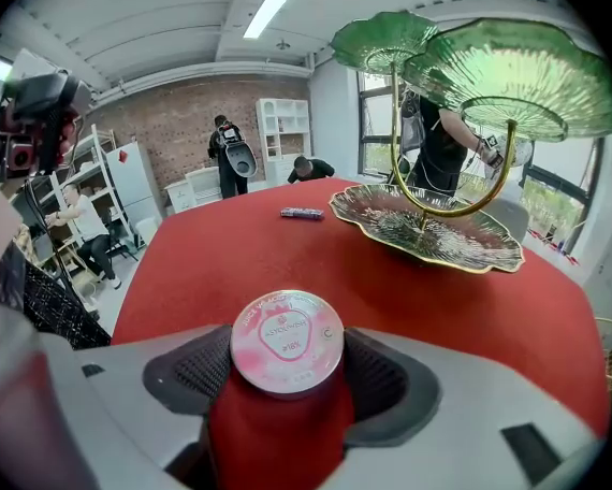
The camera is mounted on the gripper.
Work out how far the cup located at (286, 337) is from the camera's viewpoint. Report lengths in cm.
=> 8.0 cm.
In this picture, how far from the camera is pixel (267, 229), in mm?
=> 261 mm.
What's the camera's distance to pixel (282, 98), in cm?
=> 268.4 cm.
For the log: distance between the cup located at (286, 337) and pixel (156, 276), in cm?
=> 20.7 cm.
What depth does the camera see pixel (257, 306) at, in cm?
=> 9.2 cm.
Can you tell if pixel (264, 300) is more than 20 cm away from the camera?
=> No.
